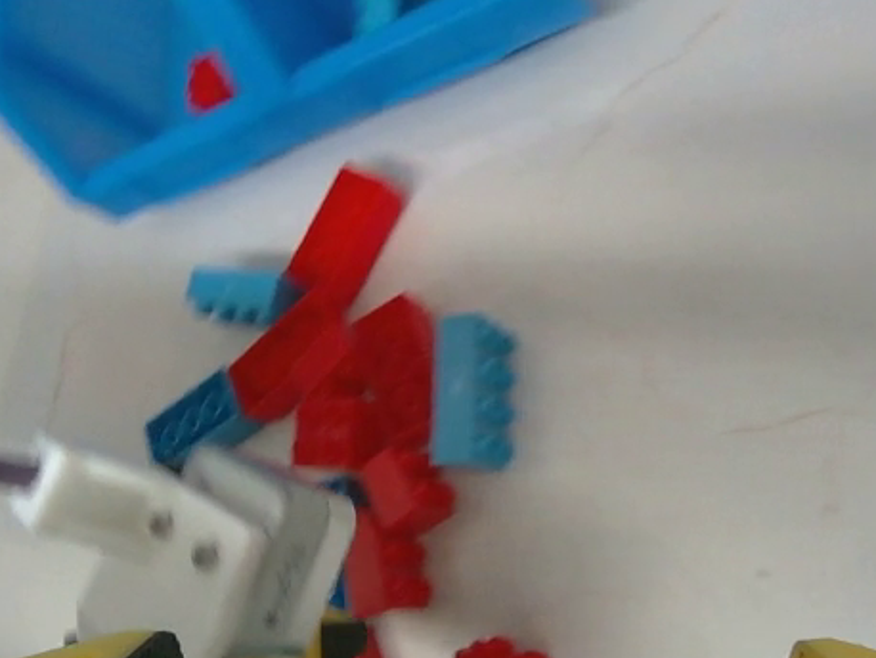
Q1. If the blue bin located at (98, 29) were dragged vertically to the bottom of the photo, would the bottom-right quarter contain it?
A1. no

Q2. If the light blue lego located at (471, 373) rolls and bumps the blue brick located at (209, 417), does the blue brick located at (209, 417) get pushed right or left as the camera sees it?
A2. left

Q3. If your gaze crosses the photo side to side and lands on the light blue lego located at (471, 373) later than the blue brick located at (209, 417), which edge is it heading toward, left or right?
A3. right

